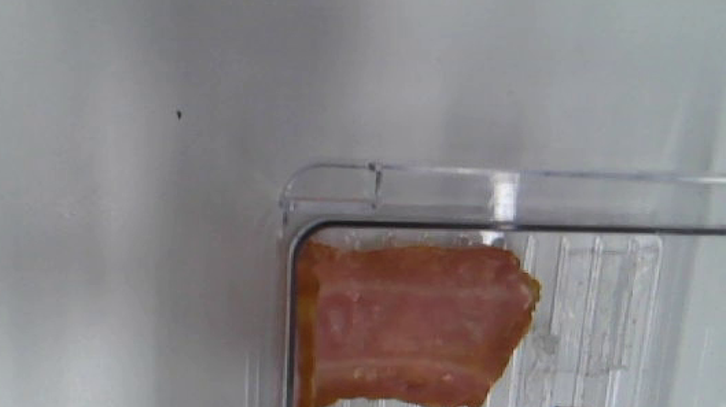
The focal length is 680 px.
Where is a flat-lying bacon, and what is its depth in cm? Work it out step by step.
Pixel: (416, 325)
Edges: (298, 357), (508, 361)
Apparent size = sqrt((508 - 298)^2 + (361 - 357)^2) = 210 px
Real size ≈ 6.4 cm
Distance = focal length * real size / apparent size = 680 * 6.4 / 210 = 20.7 cm
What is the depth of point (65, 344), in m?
0.187
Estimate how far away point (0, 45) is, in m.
0.170
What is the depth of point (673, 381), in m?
0.225
